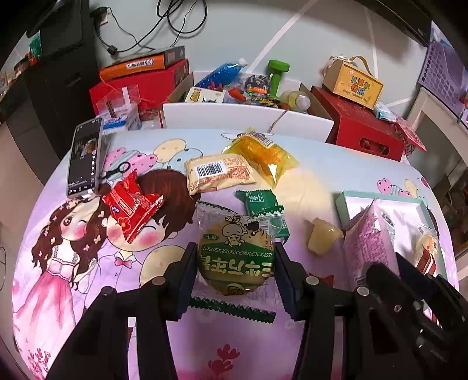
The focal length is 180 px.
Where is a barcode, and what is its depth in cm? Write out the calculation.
Position in the image: (213, 168)
Edges: (196, 172), (225, 166)
Size in the image = √((225 - 196)² + (172 - 166)²) = 30 px
True size ≈ 3.8 cm
Depth = focal length · true size / size in the image = 180 · 3.8 / 30 = 22.8 cm
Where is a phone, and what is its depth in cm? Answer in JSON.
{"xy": [85, 155], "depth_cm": 24.2}
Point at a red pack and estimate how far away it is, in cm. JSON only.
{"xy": [132, 209], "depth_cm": 19.5}
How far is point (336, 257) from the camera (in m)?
0.208
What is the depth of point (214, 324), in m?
0.158
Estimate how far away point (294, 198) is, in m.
0.260
